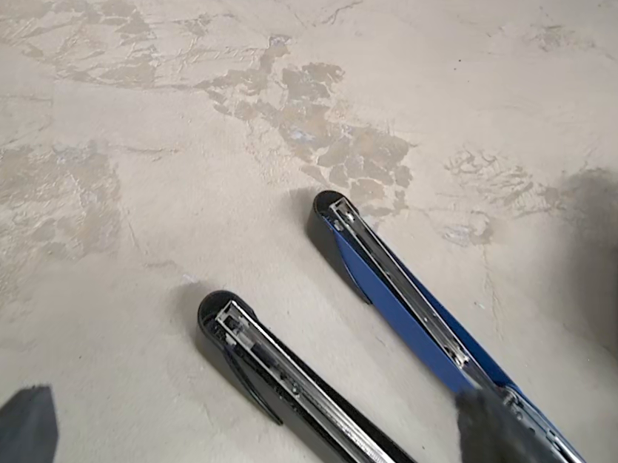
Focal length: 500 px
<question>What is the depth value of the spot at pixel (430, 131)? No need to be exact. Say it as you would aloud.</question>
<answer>Forty-two centimetres</answer>
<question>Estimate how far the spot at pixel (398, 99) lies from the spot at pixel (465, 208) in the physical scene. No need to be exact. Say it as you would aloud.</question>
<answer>Eleven centimetres</answer>
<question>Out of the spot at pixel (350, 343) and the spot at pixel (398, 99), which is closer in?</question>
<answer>The spot at pixel (350, 343)</answer>
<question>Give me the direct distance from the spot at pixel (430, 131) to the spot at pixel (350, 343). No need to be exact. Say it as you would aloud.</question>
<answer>Nineteen centimetres</answer>
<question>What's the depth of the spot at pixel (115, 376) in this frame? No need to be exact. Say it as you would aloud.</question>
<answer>Twenty-six centimetres</answer>
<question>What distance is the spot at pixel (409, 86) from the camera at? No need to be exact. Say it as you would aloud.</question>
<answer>Forty-four centimetres</answer>
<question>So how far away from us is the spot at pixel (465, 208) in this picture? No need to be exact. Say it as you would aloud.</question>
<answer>Thirty-nine centimetres</answer>
